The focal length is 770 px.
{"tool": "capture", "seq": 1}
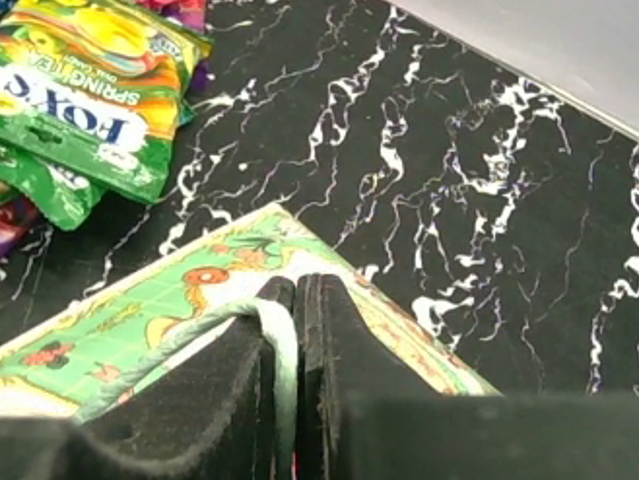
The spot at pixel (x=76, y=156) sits 0.454 m from the camera.
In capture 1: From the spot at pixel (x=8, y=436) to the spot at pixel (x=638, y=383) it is 0.575 m.
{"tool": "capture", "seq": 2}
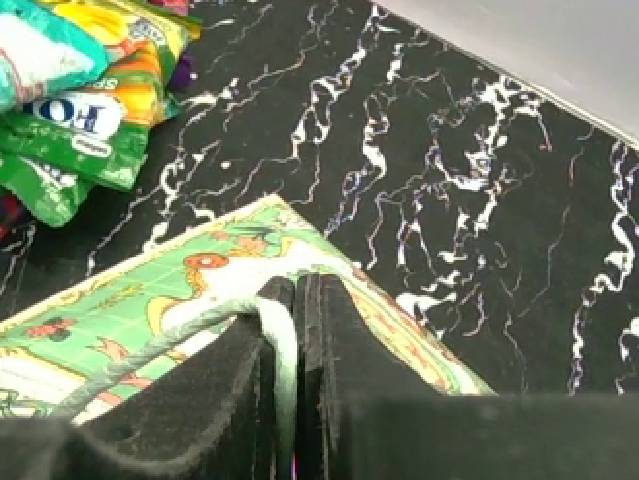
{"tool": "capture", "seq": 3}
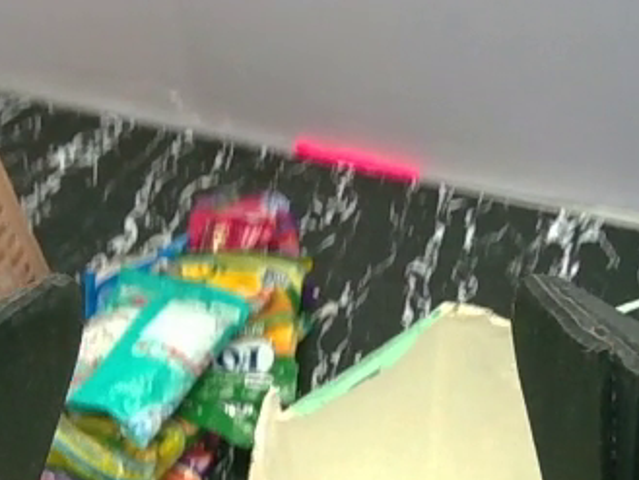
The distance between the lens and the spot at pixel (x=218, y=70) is 0.933 m.
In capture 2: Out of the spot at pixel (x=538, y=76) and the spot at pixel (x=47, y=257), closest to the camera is the spot at pixel (x=47, y=257).
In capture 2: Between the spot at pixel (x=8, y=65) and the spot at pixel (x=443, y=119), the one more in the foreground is the spot at pixel (x=8, y=65).
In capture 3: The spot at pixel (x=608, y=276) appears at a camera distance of 0.776 m.
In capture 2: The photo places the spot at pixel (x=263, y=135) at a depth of 0.590 m.
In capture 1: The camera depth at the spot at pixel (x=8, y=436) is 0.034 m.
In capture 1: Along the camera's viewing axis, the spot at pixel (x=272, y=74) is 0.622 m out.
